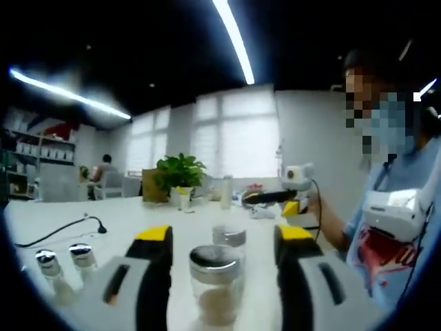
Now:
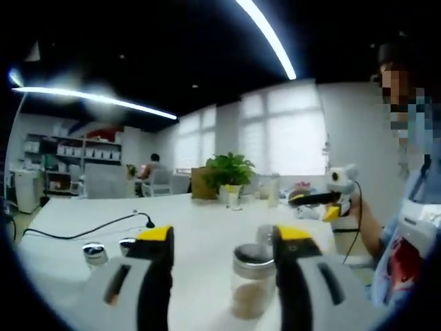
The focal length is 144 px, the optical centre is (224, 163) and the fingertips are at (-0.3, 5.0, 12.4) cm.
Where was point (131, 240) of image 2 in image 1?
[83, 246]
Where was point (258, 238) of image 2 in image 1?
[215, 239]
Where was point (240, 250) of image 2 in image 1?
[197, 253]
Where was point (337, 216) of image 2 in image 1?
[296, 213]
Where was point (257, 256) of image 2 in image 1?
[216, 259]
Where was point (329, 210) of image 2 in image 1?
[286, 207]
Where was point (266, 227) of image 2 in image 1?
[221, 228]
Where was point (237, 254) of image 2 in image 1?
[194, 258]
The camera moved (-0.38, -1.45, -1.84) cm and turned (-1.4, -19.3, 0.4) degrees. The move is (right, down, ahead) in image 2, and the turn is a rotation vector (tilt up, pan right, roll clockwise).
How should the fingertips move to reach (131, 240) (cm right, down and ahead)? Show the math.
Same point in image 1: (83, 246)
Lens distortion: too large to triangulate
Depth ~ 20.2 cm
Right of the camera ~ -17.5 cm
Down from the camera ~ 14.4 cm
From the fingertips = (right, down, depth) - fingertips = (-17.5, 14.4, 20.2) - (-0.3, 5.0, 12.4) = (-17.2, 9.4, 7.8) cm
Between the fingers? no
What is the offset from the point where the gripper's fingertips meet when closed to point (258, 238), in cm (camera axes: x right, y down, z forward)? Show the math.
Same point in image 1: (215, 239)
Lens distortion: too large to triangulate
Depth ~ 21.7 cm
Right of the camera ~ 5.9 cm
Down from the camera ~ 12.9 cm
From the fingertips = (right, down, depth) - fingertips = (5.9, 12.9, 21.7) - (-0.3, 5.0, 12.4) = (6.2, 7.9, 9.3) cm
Between the fingers? no
